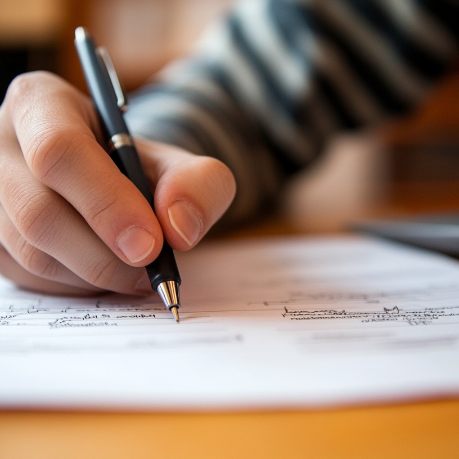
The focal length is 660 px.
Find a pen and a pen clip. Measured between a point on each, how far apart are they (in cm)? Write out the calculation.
Pen: pixel (126, 152), depth ≈ 26.5 cm
Pen clip: pixel (113, 77), depth ≈ 30.4 cm
Offset across the image ≈ 4.1 cm
Depth offset = 30.4 - 26.5 = 3.9 cm
Straight-line distance = √(offset across the image² + depth offset²) = √(4.1² + 3.9²) = 5.7 cm
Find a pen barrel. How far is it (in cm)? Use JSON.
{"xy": [143, 184], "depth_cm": 25.6}
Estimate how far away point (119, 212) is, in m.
0.238
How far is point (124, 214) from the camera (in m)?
0.238
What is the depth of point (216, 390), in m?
0.186
